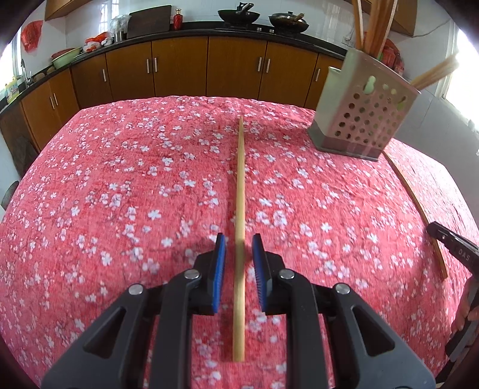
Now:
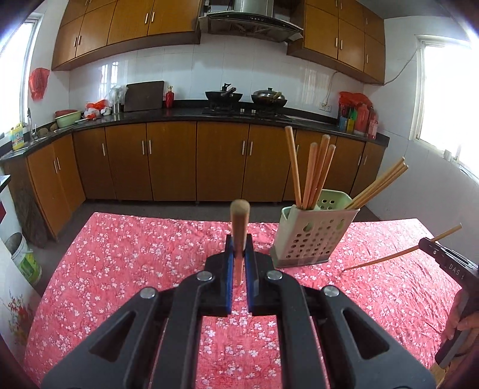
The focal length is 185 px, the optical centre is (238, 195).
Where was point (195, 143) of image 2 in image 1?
[206, 58]
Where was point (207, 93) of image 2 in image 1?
[220, 12]
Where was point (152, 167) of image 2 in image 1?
[158, 85]
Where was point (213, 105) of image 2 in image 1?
[227, 25]
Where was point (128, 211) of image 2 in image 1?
hidden
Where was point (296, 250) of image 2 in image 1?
[348, 125]
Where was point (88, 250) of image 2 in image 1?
[61, 144]
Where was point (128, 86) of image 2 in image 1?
[131, 14]
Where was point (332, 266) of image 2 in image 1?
[383, 168]
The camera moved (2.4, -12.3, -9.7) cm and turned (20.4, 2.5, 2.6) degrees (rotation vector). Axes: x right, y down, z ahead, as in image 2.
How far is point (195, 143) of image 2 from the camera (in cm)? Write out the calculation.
Match in image 1: (206, 58)
Lens distortion: too large to triangulate
Depth ≈ 129.2 cm
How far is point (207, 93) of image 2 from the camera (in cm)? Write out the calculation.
Match in image 1: (220, 12)
Lens distortion: too large to triangulate
Depth ≈ 132.8 cm
